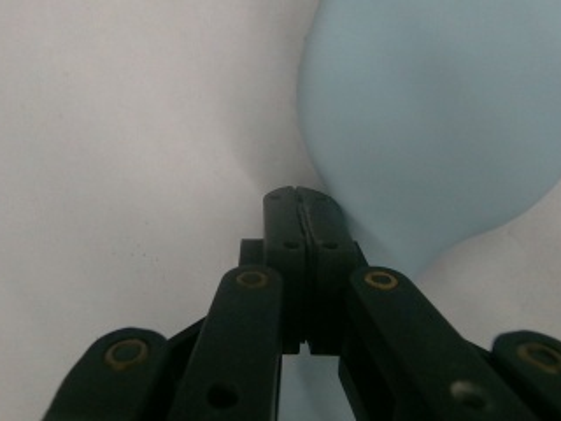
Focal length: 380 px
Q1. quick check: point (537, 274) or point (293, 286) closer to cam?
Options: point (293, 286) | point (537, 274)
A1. point (293, 286)

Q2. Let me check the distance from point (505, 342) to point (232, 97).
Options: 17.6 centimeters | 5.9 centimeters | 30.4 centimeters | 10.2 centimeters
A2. 10.2 centimeters

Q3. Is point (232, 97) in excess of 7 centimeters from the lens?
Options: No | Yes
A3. Yes

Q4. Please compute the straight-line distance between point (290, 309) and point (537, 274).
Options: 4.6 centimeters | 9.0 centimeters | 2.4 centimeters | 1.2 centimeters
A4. 9.0 centimeters

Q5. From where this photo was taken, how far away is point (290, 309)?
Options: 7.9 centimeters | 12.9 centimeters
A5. 7.9 centimeters

